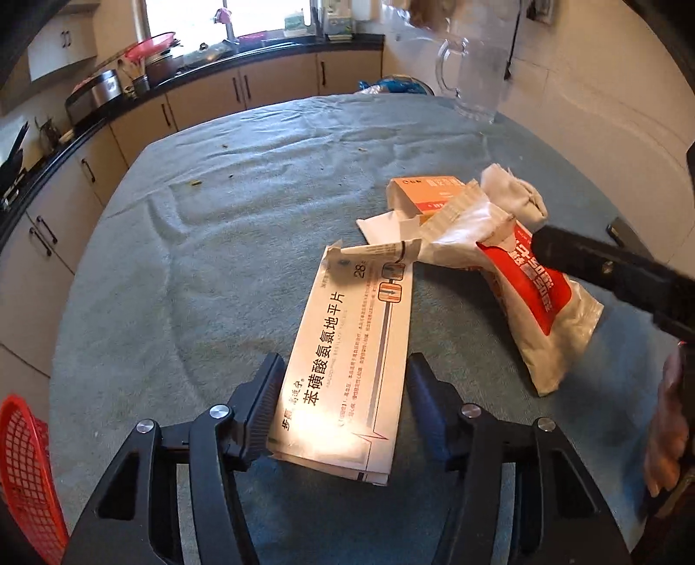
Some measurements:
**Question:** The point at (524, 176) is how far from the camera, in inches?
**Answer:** approximately 9.4 inches

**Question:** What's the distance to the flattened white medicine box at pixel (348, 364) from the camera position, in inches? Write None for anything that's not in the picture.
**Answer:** approximately 4.3 inches

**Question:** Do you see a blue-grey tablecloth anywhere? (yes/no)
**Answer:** yes

